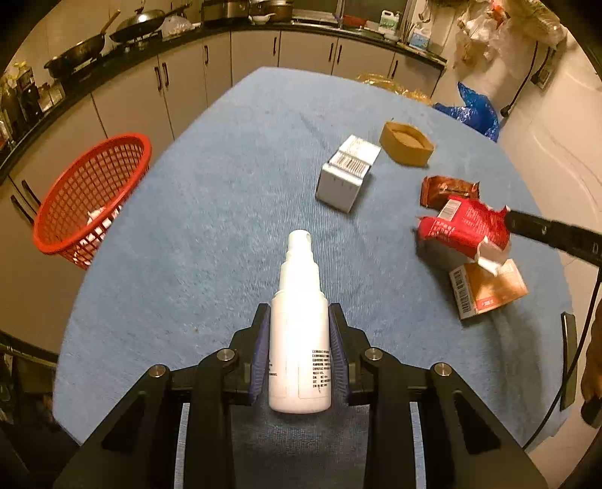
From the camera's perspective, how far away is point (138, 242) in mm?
159

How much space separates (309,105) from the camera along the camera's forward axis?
12.36 inches

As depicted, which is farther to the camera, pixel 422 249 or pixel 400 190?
pixel 400 190

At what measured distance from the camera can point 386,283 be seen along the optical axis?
169 millimetres

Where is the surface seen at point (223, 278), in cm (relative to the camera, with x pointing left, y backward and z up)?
(5.3, -15.5, -2.0)

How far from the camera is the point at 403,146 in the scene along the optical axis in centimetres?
23.9

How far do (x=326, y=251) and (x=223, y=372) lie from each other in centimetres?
12.7

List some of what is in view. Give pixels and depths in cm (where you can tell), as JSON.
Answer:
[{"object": "cloth-covered desk", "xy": [245, 158], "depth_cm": 22.5}, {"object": "dark counter", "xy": [112, 56]}]

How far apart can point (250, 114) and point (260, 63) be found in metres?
1.442

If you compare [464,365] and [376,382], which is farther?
[464,365]

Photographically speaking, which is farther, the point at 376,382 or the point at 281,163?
the point at 281,163

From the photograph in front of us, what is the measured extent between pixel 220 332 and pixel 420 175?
0.277 m

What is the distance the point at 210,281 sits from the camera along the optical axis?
15.3 centimetres

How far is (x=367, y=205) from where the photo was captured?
210mm

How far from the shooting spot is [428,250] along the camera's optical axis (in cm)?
19.1

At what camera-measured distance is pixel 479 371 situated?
0.434 ft

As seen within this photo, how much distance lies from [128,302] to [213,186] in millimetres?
127

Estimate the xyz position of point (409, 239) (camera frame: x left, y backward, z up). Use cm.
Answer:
(-10.1, -19.5, 1.0)
